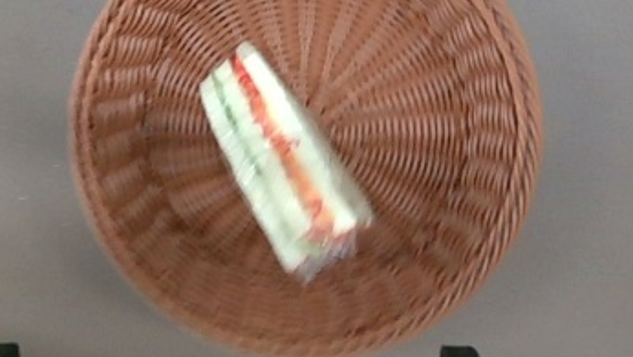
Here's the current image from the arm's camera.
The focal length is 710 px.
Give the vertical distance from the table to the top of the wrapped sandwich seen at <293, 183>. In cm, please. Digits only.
12.6
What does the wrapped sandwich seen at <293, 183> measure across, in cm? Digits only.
5.5
